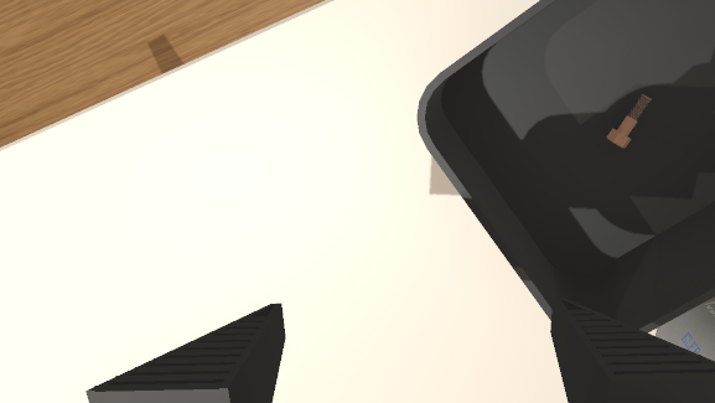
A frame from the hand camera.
Q1. In the gripper's camera frame: up or down to point at the bolt?
A1. up

Q2. Calculate the tool-frame translation, excluding approach, that aligns the gripper with the bin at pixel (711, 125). Use inches. No need to be exact.
A2. 5 right; 1 up

Q3. Which way should I jog the tool to line it up with the bolt, left or right?
A3. right

Q4. How much do the fingers need to go left or right to get in line with the spot at pixel (663, 72)? Use inches. No need to be exact.
A4. 4 right

Q5. Do you know how far the fingertips are from the spot at pixel (617, 303)? Use inches. No need to be exact. Number only.
A5. 4

Q6. tcp to the bolt along the approach axis, how far
Use inches. No need to be exact. Number only.
A6. 4

